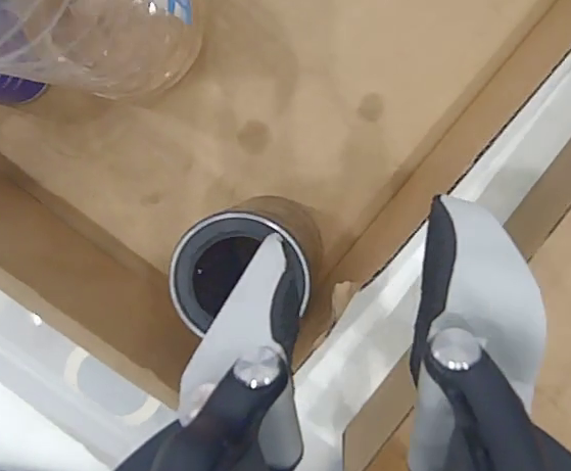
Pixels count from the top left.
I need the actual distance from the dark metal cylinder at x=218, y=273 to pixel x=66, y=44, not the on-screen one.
3.4 in
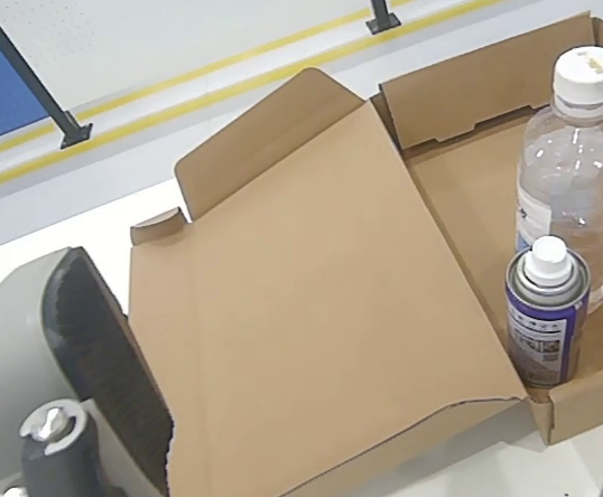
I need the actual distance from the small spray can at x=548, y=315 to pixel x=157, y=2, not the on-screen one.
92.7 in
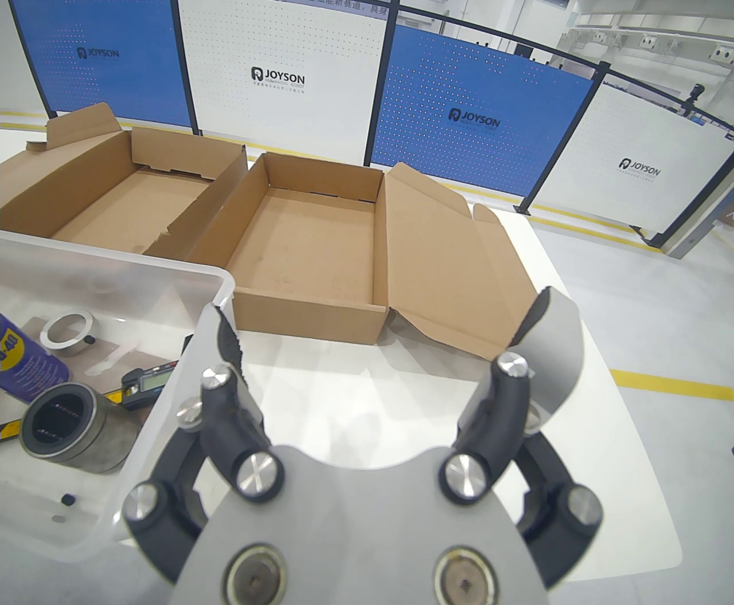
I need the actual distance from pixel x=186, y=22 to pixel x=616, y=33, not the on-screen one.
139.4 in
